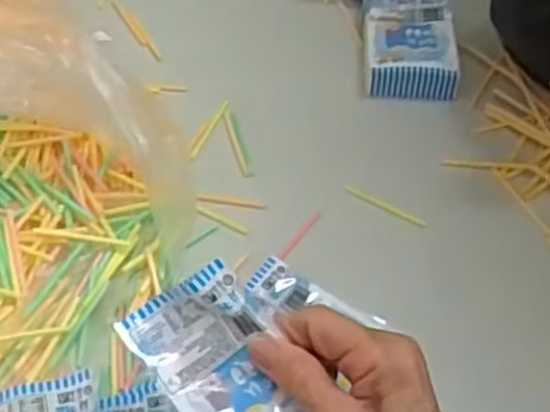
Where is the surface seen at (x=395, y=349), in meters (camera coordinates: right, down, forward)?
(0.052, 0.063, 0.329)

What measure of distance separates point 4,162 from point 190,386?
243 mm

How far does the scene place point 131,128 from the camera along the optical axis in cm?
45.8

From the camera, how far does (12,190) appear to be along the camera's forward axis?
49.6cm

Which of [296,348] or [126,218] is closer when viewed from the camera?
[296,348]

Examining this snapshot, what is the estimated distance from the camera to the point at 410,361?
326mm

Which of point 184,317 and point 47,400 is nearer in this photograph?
point 184,317

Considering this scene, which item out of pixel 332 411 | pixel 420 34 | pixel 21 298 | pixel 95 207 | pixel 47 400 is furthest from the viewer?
pixel 420 34

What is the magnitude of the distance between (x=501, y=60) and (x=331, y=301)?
27.0 centimetres

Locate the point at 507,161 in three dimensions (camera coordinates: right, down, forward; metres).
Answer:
(0.167, -0.032, 0.547)

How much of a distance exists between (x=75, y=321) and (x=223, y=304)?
146mm

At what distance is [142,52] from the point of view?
603 mm

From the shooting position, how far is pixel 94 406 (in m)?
0.403

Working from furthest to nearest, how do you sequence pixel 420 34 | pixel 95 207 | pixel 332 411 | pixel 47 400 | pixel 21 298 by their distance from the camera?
pixel 420 34 → pixel 95 207 → pixel 21 298 → pixel 47 400 → pixel 332 411

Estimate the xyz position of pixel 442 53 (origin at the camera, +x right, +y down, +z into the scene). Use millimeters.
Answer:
(128, -117, 580)

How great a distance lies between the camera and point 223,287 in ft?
1.133

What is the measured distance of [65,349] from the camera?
443 mm

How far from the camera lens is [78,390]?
0.407 m

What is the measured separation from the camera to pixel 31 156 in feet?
1.698

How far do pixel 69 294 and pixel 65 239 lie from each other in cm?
3.7

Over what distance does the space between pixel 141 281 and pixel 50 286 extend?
0.181ft

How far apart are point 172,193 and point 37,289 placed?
103mm

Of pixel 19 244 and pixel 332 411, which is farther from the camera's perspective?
pixel 19 244
